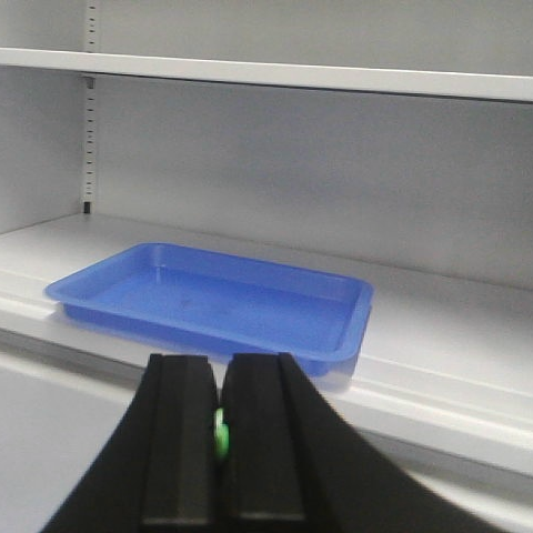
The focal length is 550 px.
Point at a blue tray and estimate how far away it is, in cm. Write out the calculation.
Position in the image: (211, 302)
Endpoints: (72, 274), (363, 332)
Size in pixels = √((363 - 72)² + (332 - 274)²) = 297 px
Actual size ≈ 33.1 cm
Distance from the camera = focal length · actual size / size in pixels = 550 · 33.1 / 297 = 61.3 cm
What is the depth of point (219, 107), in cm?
93.6
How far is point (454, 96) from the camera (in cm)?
48.1
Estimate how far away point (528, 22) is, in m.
0.748
